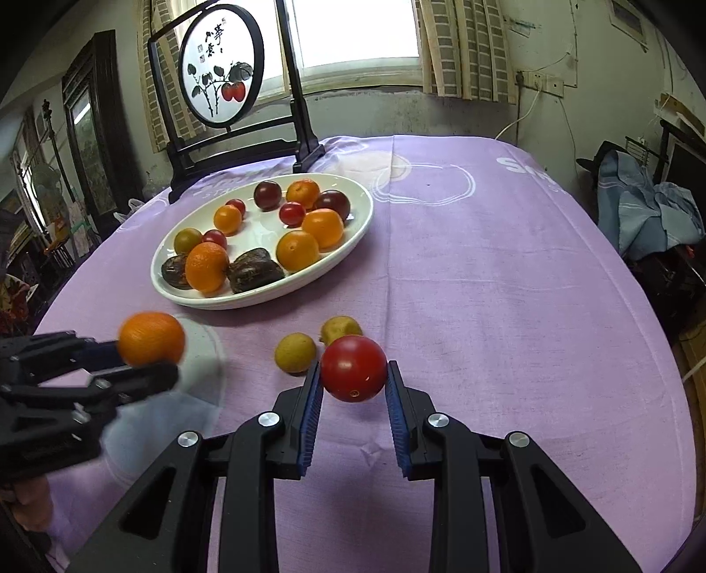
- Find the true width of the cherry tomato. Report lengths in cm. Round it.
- 3 cm
